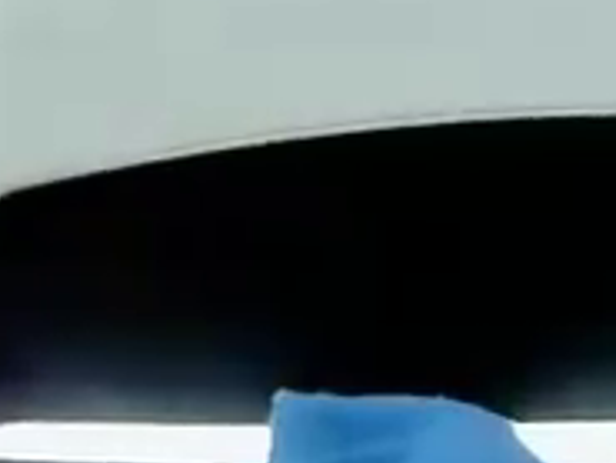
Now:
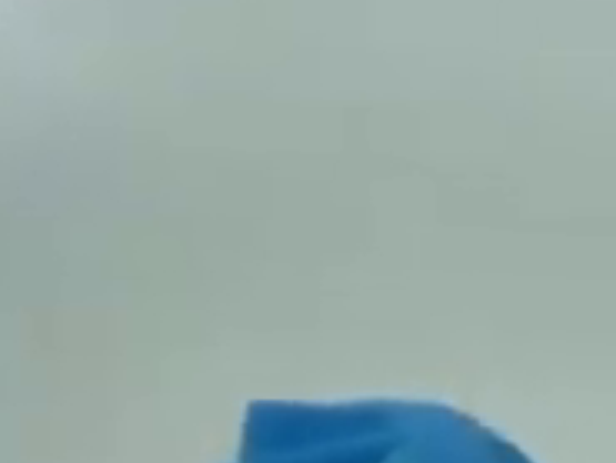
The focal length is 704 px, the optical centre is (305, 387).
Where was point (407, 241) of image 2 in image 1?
[85, 14]
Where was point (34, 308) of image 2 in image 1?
out of view
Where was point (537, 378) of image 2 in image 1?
[154, 44]
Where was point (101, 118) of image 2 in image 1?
out of view
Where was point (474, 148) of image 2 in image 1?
out of view
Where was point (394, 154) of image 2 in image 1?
out of view
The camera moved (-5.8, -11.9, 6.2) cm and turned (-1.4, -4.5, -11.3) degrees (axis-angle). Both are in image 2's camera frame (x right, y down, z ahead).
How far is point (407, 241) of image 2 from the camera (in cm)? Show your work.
Match in image 1: (85, 14)
Lens distortion: too large to triangulate
Estimated depth ≈ 16.1 cm
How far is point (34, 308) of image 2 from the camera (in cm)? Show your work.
Match in image 1: out of view, so can't triangulate
Estimated depth ≈ 19.7 cm
